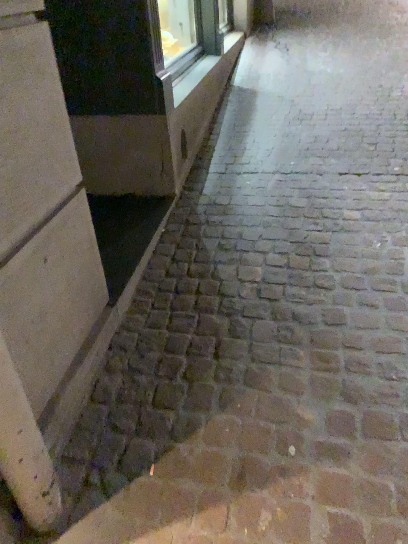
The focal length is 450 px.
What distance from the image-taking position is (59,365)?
138 cm

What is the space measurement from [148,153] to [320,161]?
1.13 m

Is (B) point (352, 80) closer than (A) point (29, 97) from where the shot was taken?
No

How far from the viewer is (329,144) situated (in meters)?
3.08

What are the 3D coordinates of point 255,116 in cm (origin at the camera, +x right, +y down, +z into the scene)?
(42, -120, 362)

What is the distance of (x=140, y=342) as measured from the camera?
1.69 m

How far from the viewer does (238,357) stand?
1602 mm

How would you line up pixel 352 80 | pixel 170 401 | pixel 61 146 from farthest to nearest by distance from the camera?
pixel 352 80
pixel 170 401
pixel 61 146

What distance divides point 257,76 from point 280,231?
285cm

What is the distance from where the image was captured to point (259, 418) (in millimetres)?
1394

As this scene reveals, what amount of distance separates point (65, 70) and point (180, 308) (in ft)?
4.66

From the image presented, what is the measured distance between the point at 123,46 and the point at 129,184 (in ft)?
2.34

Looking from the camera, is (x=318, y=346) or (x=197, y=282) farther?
(x=197, y=282)

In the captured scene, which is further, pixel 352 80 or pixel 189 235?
pixel 352 80

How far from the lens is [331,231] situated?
2223mm

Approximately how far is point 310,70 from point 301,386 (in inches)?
158

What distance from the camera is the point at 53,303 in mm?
1313

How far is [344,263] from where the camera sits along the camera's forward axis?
2004mm

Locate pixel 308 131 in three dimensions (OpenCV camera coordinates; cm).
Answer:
(77, -98, 329)

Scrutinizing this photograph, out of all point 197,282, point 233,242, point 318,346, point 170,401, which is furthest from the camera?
point 233,242

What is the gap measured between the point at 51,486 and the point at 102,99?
190cm

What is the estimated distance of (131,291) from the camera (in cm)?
189

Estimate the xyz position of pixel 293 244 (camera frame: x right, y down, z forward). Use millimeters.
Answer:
(430, -104, 2152)
